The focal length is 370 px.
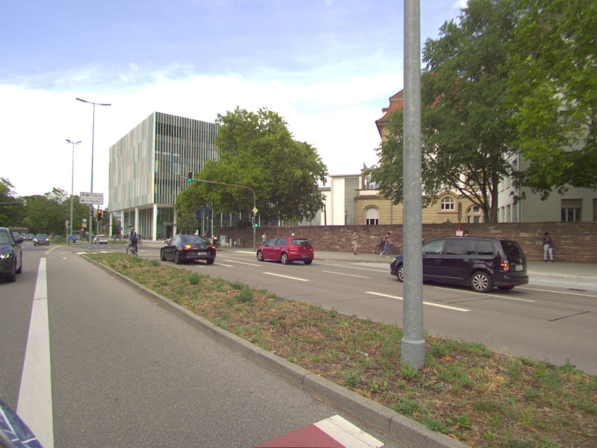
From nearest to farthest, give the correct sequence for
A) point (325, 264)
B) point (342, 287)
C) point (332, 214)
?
point (342, 287) < point (325, 264) < point (332, 214)

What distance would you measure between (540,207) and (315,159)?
72.0 feet

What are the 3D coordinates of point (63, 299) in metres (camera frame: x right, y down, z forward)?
(-5.14, 1.60, 8.10)

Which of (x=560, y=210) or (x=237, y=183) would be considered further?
(x=237, y=183)

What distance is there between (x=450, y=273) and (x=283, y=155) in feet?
101

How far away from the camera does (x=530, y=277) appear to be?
32.5ft

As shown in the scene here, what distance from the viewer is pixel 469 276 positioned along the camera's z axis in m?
11.3

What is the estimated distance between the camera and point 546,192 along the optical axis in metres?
28.5

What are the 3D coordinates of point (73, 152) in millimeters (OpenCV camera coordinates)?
(-32262, -9923, 52877)

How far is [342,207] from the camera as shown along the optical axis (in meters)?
72.6

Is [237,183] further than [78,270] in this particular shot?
Yes

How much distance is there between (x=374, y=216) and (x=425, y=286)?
114 feet

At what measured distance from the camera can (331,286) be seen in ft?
36.8

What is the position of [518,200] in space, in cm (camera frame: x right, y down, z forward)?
(1406, -145, 2400)

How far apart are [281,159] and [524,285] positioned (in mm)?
33302

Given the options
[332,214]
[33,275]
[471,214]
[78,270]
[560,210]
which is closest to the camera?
[33,275]

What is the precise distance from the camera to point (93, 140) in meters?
31.2

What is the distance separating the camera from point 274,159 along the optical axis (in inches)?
1574

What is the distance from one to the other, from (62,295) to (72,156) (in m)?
52.7

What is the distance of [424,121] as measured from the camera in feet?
12.8

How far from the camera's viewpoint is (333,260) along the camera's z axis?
24329 mm

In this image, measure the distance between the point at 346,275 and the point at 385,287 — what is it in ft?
12.6

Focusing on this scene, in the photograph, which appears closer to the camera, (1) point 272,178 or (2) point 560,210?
(2) point 560,210
